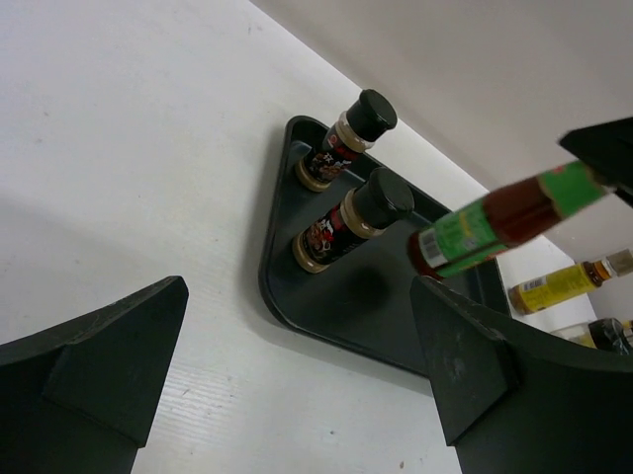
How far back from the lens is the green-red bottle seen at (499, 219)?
About 31.1 centimetres
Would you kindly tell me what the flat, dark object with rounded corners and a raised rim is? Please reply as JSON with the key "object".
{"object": "tray"}
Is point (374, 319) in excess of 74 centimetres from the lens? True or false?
False
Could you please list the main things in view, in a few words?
Bottles, seasoning jars, a black tray, gripper jaws, a white surface
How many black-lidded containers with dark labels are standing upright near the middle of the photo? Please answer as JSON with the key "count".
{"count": 2}
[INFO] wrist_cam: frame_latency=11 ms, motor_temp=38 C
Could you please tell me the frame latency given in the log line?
11 ms
